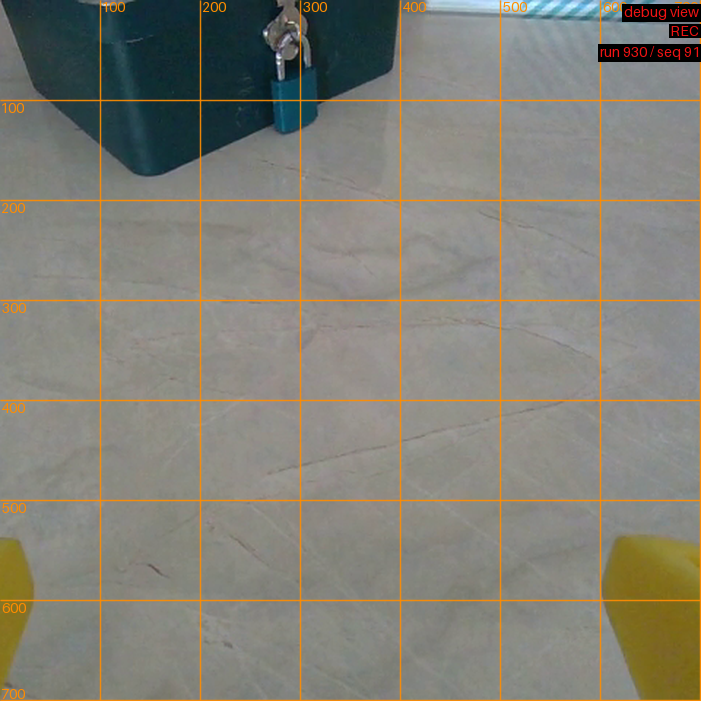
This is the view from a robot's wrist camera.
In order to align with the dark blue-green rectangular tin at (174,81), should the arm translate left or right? left
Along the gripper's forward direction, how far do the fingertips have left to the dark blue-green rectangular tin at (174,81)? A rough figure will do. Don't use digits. twenty centimetres
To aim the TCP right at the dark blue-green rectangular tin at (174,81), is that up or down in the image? up
